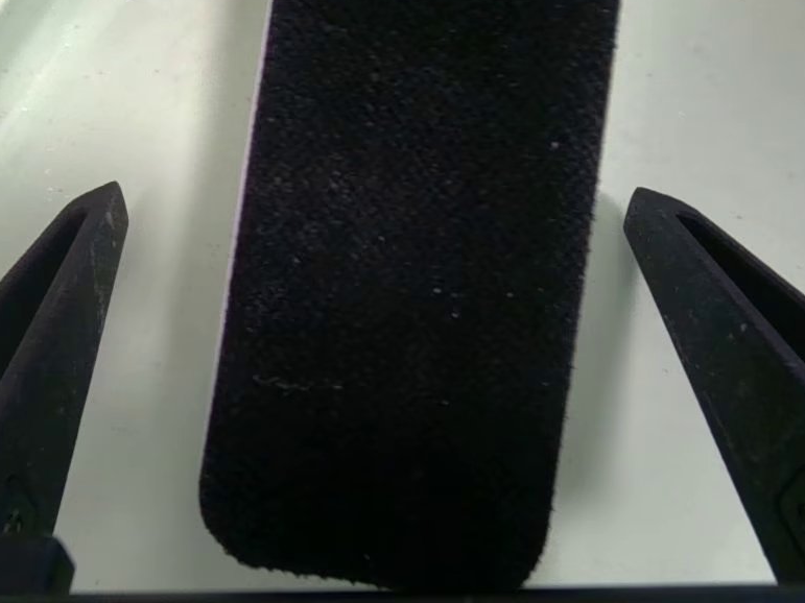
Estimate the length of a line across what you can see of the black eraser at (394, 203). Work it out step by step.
Actual size ≈ 5.5 cm
Endpoints: (245, 182), (590, 232)
Apparent size = √((590 − 245)² + (232 − 182)²) = 349 px
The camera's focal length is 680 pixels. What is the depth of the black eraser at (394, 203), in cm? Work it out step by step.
Distance = focal length × actual size / apparent size = 680 × 5.5 / 349 = 10.7 cm
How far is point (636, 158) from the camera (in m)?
0.134
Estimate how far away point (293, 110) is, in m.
0.108
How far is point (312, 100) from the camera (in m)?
0.108
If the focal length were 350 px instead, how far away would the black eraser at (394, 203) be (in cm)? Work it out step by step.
Distance = focal length × actual size / apparent size = 350 × 5.5 / 349 = 5.5 cm
